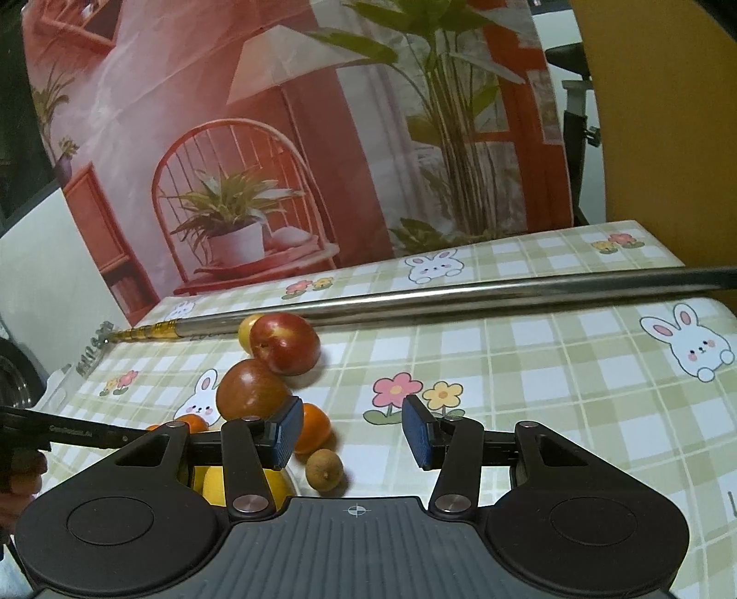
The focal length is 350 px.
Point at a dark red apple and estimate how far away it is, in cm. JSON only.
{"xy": [282, 340], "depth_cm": 31.7}
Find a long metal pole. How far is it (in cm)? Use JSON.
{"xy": [615, 285], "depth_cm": 26.8}
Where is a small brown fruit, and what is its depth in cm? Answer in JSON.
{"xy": [323, 468], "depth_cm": 21.6}
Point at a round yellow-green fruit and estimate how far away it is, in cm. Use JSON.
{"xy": [213, 490], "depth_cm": 16.9}
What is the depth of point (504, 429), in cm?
22.1
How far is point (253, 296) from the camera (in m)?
0.55
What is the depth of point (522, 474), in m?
0.07
